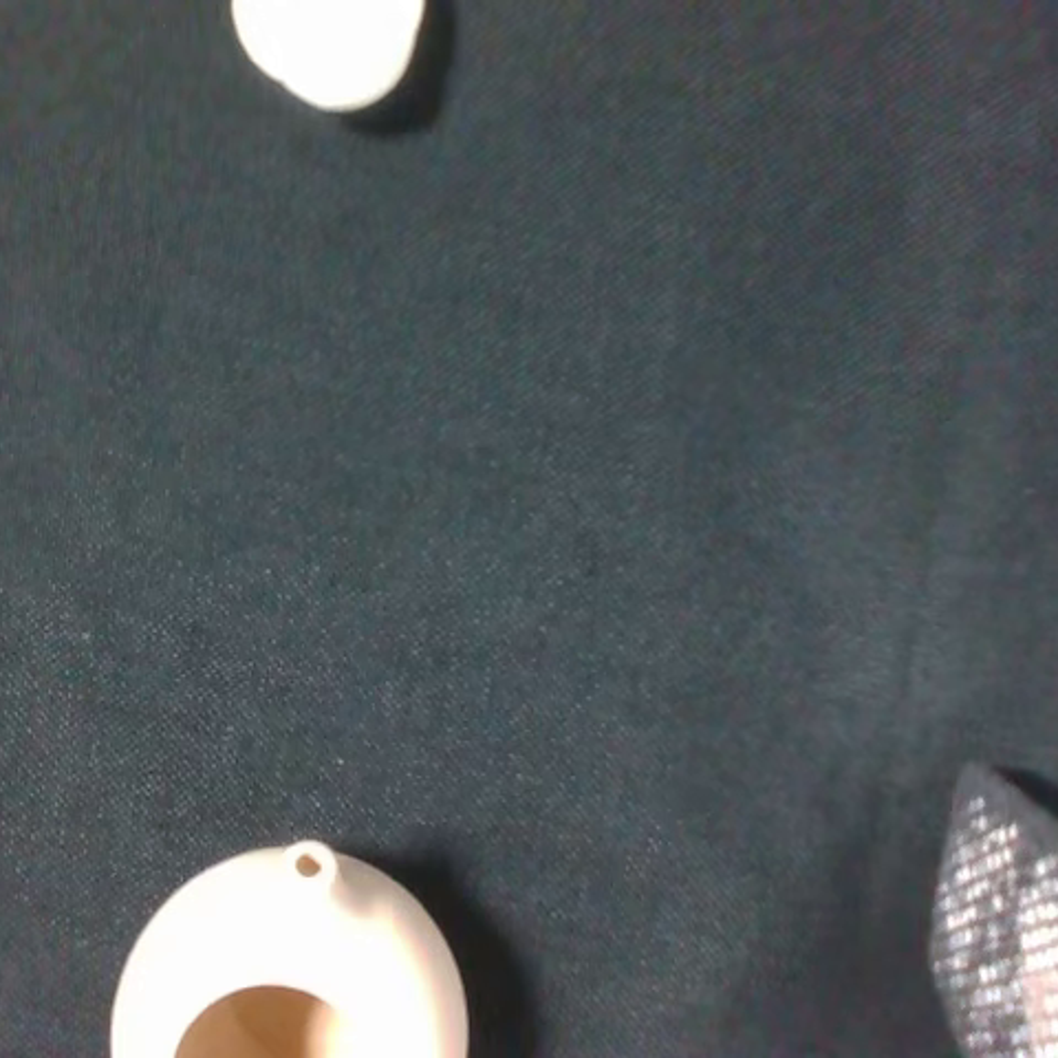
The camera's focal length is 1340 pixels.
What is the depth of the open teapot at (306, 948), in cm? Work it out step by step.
Real size ≈ 7.7 cm
Edges: (133, 948), (448, 948)
Apparent size = 448 - 133 = 315 px
Distance from the camera = focal length × real size / apparent size = 1340 × 7.7 / 315 = 32.8 cm
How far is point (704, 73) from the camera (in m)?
0.34
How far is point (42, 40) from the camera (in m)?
0.36
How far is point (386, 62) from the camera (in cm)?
33.1
